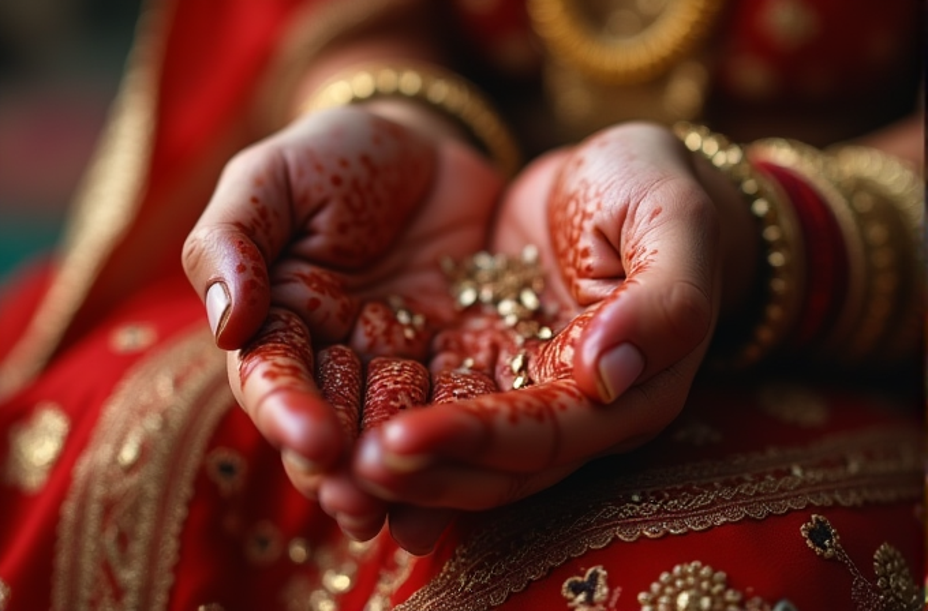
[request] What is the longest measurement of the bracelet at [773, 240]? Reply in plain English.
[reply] close to 2.4 inches
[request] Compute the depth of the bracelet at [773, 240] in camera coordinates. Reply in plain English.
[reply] It's about 14.9 inches away.
